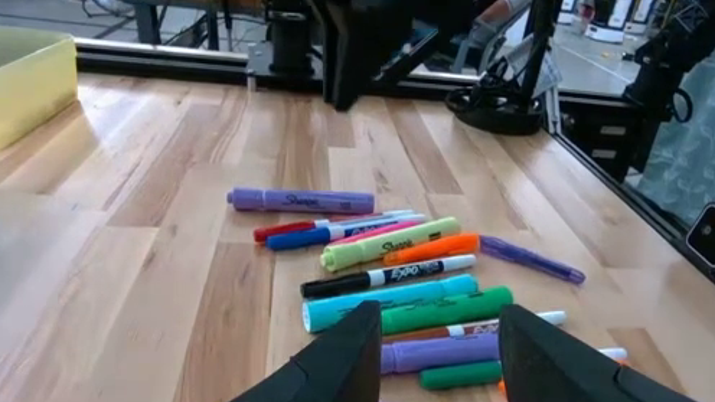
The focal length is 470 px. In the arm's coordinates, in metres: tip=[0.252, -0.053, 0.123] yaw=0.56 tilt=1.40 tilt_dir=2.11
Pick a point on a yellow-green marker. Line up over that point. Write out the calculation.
Yellow-green marker: pixel (343, 255)
Where the gripper would land: below the picture
Offset right in the picture ≈ -0.043 m
Offset up in the picture ≈ 0.210 m
Picture right, in the arm's axes = (cos(yaw), sin(yaw)) = (cos(0.56), sin(0.56)) = (0.847, 0.531)
Picture up, in the arm's axes = (-sin(yaw), cos(yaw)) = (-0.531, 0.847)
Move = offset right × picture right + offset up × picture up = -0.043 × (0.847, 0.531) + 0.210 × (-0.531, 0.847) = (-0.148, 0.155) m
Goal = tip + move = (0.252, -0.053) + (-0.148, 0.155) = (0.104, 0.102) m
Distance to move = √((-0.148)² + 0.155²) = 0.214 m
Lined up before the move (within 0.02 m)? 0.214 ≥ 0.02, so no
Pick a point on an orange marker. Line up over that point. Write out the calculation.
Orange marker: pixel (459, 244)
Where the gripper would land: below the picture
Offset right in the picture ≈ 0.046 m
Offset up in the picture ≈ 0.249 m
Picture right, in the arm's axes = (cos(yaw), sin(yaw)) = (cos(0.56), sin(0.56)) = (0.847, 0.531)
Picture up, in the arm's axes = (-sin(yaw), cos(yaw)) = (-0.531, 0.847)
Move = offset right × picture right + offset up × picture up = 0.046 × (0.847, 0.531) + 0.249 × (-0.531, 0.847) = (-0.093, 0.235) m
Goal = tip + move = (0.252, -0.053) + (-0.093, 0.235) = (0.159, 0.182) m
Distance to move = √((-0.093)² + 0.235²) = 0.253 m
Lined up before the move (within 0.02 m)? 0.253 ≥ 0.02, so no
